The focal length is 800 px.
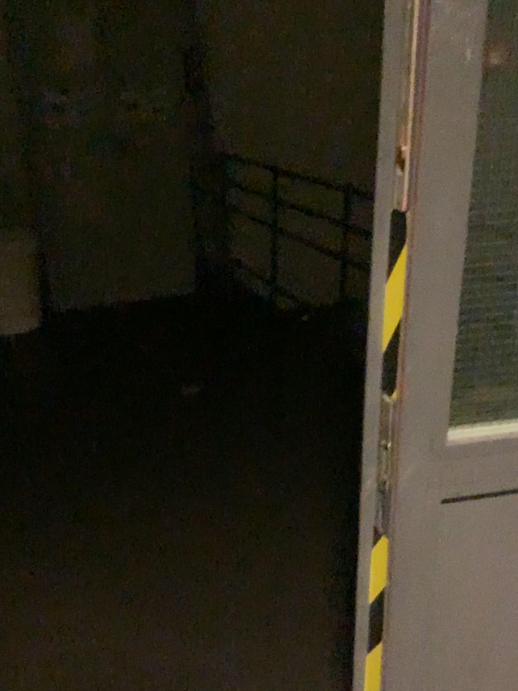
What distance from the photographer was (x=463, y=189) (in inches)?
35.6

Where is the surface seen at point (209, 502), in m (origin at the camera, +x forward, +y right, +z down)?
(2.90, -0.18, 0.58)

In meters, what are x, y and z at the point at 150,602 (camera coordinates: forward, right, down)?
(2.36, -0.32, 0.77)

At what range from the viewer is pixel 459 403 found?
1.03 metres

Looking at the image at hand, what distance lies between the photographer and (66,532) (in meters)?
2.73

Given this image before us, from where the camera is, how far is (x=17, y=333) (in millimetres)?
4712

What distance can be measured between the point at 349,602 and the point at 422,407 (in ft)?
1.11

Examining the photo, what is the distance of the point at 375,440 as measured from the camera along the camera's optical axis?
1.03 meters

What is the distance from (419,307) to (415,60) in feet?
0.89

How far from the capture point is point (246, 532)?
2.71 m

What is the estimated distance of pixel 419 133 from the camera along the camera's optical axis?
2.84 ft

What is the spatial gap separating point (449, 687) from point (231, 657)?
3.59ft

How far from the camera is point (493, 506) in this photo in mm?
1073

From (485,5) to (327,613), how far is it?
188 cm

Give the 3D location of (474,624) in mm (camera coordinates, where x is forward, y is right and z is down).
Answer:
(1134, 307, 397)

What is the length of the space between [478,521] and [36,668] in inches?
58.4

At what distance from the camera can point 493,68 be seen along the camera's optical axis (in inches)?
35.1
